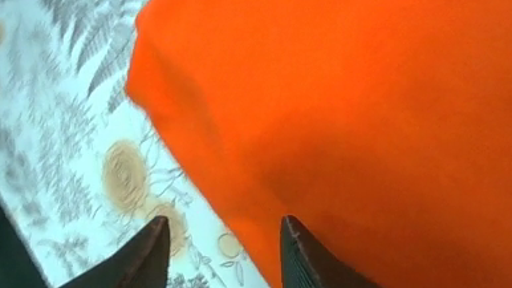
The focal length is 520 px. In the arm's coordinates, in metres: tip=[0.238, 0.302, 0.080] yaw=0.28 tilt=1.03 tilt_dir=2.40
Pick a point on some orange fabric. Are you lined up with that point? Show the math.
Orange fabric: at (394, 49)
Going straight down, the gripper lands at: (289, 214)
Offset right in the picture: about 0.036 m
Offset up in the picture: about 0.050 m
Picture right, in the arm's axes = (cos(yaw), sin(yaw)) = (cos(0.28), sin(0.28)) = (0.961, 0.276)
Picture up, in the arm's axes = (-sin(yaw), cos(yaw)) = (-0.276, 0.961)
Move = offset right * picture right + offset up * picture up = 0.036 * (0.961, 0.276) + 0.050 * (-0.276, 0.961) = (0.021, 0.058) m
Goal = tip + move = (0.238, 0.302) + (0.021, 0.058) = (0.259, 0.360) m
Length of the move = sqrt(0.021^2 + 0.058^2) = 0.062 m
Lined up (within 0.02 m)? 0.062 >= 0.02, so no
